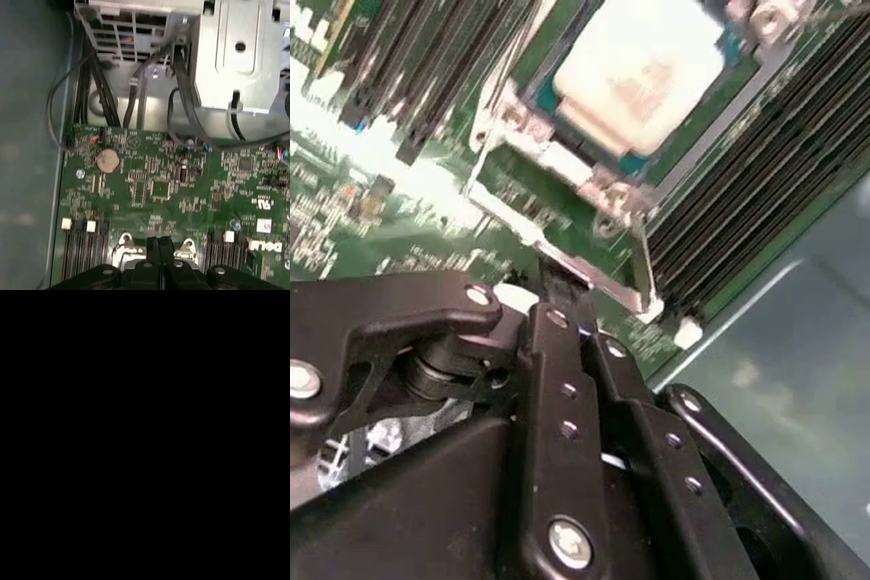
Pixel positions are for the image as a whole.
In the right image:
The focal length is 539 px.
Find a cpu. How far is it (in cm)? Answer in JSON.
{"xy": [640, 66], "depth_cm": 16.8}
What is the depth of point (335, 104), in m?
0.18
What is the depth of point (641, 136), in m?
0.18
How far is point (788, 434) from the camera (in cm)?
16.6
